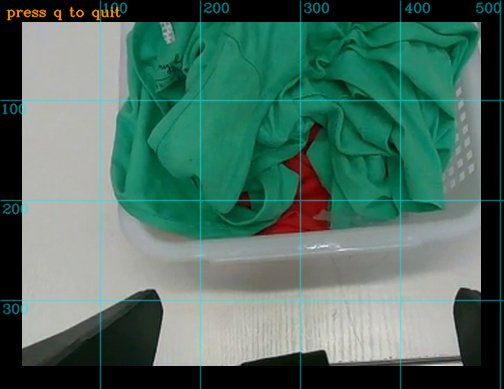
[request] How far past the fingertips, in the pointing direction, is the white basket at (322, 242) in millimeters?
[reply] ~129 millimetres.
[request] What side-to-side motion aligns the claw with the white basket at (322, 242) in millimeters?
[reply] Right: 9 millimetres.
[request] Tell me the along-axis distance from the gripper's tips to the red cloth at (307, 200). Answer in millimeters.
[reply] ~189 millimetres.
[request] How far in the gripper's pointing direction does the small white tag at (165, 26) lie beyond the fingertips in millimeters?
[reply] ~226 millimetres.
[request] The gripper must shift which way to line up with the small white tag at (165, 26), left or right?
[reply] Left.
